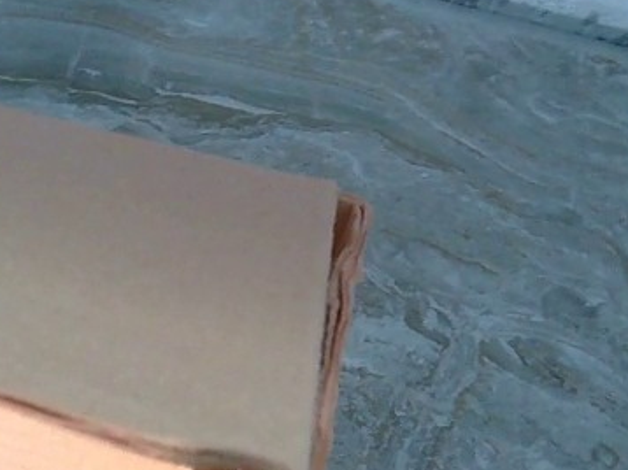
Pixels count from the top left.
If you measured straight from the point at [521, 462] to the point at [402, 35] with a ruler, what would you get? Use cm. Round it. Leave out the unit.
26
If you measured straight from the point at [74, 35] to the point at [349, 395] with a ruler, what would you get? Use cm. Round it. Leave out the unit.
25
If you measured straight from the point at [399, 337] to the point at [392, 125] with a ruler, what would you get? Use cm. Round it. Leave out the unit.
13
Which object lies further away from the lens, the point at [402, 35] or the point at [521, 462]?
point at [402, 35]
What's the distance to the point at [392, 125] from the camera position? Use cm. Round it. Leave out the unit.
41
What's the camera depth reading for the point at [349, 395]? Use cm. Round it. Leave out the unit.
32
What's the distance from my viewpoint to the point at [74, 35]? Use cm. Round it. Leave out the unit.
38
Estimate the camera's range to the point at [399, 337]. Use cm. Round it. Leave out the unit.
34
